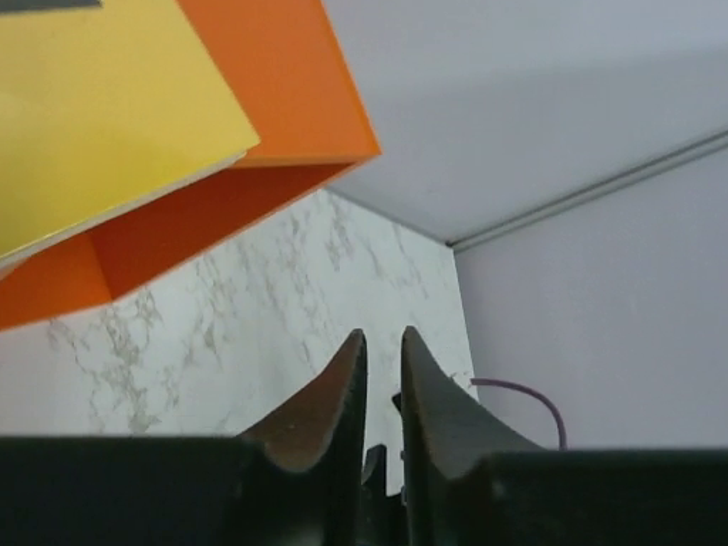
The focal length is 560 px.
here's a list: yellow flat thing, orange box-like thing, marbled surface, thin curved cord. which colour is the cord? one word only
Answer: reddish
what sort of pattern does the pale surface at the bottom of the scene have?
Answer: grey marble-like veining
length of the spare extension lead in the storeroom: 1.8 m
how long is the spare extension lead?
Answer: the spare extension lead is 1.8 m long.
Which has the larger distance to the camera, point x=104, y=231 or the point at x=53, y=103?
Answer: point x=104, y=231
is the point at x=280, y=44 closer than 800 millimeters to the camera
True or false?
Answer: True.
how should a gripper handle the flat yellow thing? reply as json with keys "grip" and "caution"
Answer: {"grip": "pinch it by an exposed edge with the fingers on either side", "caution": "move slowly so it doesn't knock the orange sides"}
